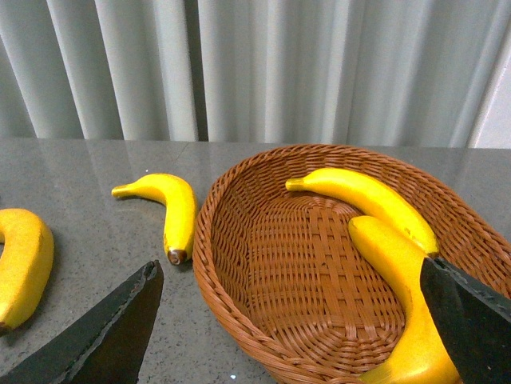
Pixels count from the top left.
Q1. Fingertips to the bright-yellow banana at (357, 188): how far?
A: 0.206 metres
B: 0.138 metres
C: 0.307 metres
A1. C

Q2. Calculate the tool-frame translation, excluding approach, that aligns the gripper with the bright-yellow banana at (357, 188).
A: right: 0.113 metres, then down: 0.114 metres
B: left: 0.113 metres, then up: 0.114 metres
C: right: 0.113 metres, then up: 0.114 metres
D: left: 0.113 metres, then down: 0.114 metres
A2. A

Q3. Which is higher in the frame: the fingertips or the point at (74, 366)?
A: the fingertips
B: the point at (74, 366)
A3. A

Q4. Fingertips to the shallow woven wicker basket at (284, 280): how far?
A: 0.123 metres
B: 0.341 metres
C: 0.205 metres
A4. C

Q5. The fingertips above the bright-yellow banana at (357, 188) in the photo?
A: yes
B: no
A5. B

